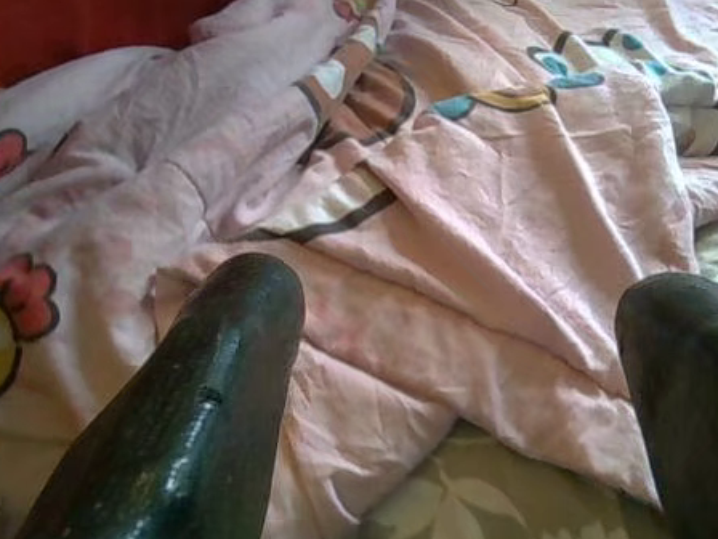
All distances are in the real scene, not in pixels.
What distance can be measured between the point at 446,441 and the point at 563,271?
123 mm

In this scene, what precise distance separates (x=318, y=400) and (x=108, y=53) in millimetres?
342

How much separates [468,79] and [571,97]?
0.400ft

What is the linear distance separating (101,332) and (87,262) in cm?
4.1

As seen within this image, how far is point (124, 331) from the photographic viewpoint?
35.3 cm

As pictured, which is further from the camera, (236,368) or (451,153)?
(451,153)

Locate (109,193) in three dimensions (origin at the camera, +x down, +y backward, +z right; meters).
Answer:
(-0.045, -0.394, -0.146)

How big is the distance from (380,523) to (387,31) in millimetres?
473

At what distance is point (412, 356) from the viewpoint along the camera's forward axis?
34.9 cm

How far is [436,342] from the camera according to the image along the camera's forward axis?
353 mm

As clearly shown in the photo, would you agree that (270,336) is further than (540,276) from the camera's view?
No

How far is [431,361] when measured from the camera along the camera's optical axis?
34.8 centimetres

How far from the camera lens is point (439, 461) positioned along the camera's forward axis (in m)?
0.349

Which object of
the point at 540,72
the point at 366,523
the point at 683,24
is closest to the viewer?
the point at 366,523

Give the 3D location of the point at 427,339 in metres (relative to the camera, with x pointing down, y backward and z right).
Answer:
(0.038, -0.354, 0.037)

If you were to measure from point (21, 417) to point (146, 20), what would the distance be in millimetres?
344

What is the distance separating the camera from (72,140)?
1.405 ft

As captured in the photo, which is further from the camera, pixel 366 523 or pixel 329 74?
pixel 329 74

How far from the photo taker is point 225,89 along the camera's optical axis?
466 mm

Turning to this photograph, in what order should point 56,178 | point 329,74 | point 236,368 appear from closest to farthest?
1. point 236,368
2. point 56,178
3. point 329,74

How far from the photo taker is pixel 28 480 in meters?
0.355

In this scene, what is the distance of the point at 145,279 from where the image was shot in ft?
1.204

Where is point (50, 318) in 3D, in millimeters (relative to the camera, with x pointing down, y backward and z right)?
(26, -352, -160)
